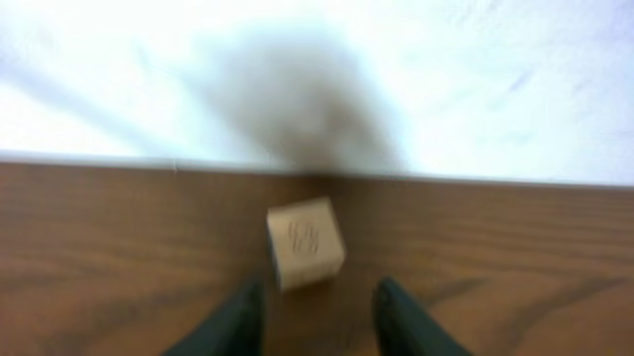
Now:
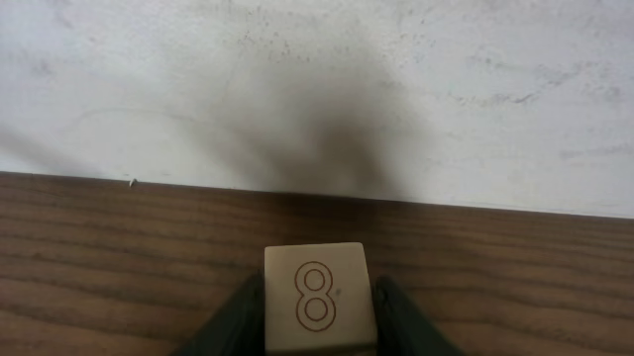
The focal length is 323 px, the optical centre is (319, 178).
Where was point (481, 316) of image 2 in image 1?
[419, 251]
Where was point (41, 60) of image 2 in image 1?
[124, 90]
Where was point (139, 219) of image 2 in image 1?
[182, 192]
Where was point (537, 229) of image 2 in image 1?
[465, 193]
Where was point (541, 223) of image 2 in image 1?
[469, 189]
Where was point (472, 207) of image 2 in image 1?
[419, 178]
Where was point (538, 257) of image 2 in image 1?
[463, 212]
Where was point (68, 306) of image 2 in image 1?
[145, 249]
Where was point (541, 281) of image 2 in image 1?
[463, 228]
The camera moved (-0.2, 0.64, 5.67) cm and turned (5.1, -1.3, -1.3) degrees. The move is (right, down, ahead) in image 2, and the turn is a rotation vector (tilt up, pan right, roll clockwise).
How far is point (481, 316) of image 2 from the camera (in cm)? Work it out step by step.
In image 1: (419, 251)
Lens distortion: small
Corrected for the turn = (419, 251) rotated by (-5.1, 1.3, 1.3) degrees = (428, 285)
Shift in x = 428 − 481 = -53 px
Pixels from centre = 428 − 319 = 109 px
Depth = (focal length × move right − pixels from centre × move ahead) / shift = (323 × (-0.2) − 109 × 5.67) / (-53) = (-64.6 − 618.03) / (-53) = -682.63 / (-53) = 12.9 cm
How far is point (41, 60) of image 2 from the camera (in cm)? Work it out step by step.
In image 1: (124, 90)
Lens distortion: small
Corrected for the turn = (124, 90) rotated by (-5.1, 1.3, 1.3) degrees = (139, 117)
Shift in x = 139 − 41 = 98 px
Pixels from centre = 139 − 319 = -180 px
Depth = (focal length × move right − pixels from centre × move ahead) / shift = (323 × (-0.2) − (-180) × 5.67) / 98 = (-64.6 − (-1020.6)) / 98 = 956 / 98 = 9.8 cm
